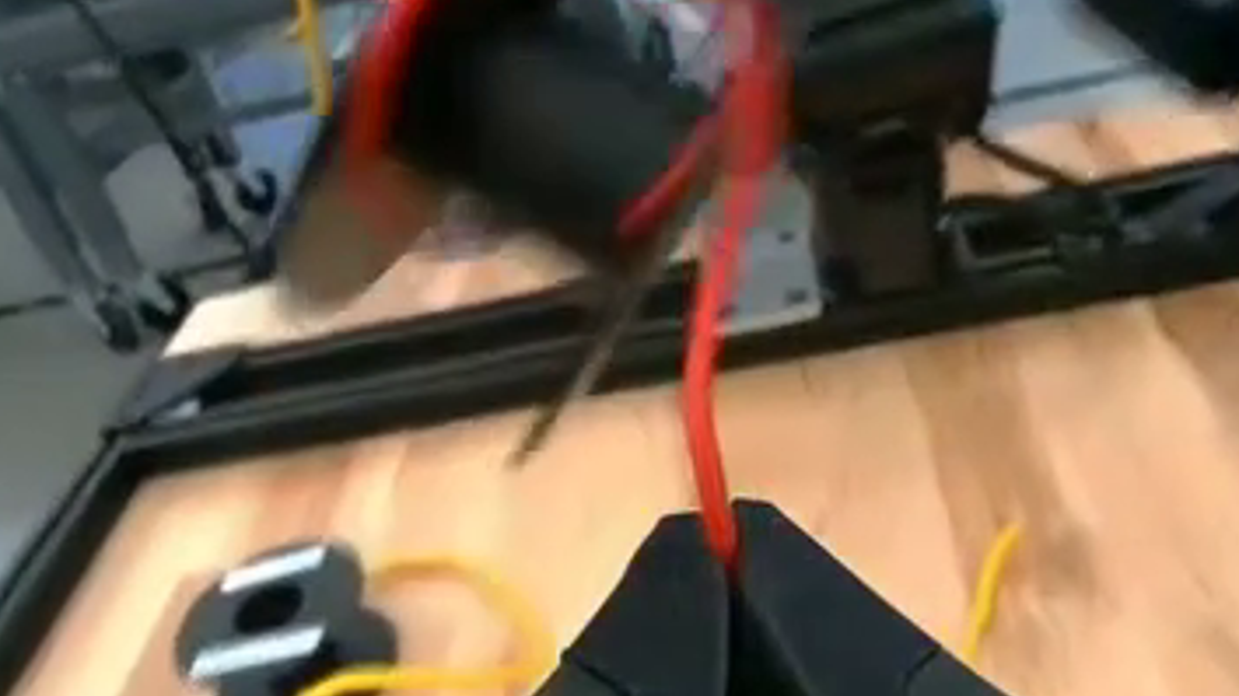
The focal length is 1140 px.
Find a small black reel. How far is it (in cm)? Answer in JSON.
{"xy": [281, 627], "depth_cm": 37.6}
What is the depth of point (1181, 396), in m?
0.401
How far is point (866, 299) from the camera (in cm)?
47.3
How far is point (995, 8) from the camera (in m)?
0.411
